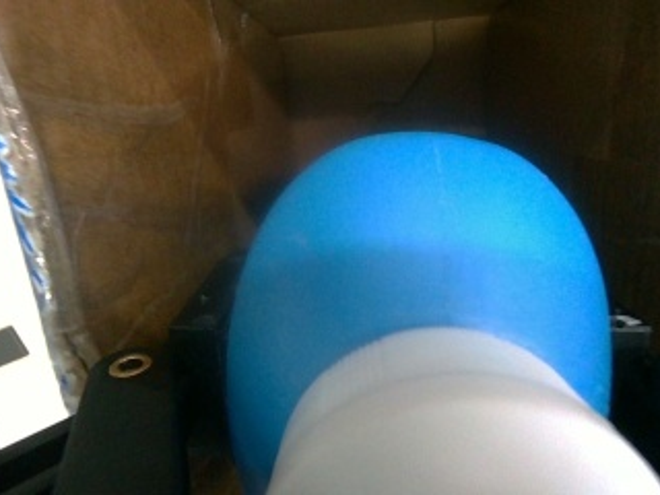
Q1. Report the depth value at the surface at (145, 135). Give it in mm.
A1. 80 mm.

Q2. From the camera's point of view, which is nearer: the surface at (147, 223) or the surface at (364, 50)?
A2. It's the surface at (147, 223).

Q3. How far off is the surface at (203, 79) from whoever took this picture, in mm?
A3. I'd say 106 mm.

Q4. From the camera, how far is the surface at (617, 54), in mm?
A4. Around 96 mm.

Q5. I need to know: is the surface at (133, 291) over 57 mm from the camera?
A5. yes

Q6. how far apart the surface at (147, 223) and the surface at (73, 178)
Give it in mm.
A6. The distance is about 19 mm.

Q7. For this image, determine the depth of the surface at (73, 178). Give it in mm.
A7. I'd say 62 mm.

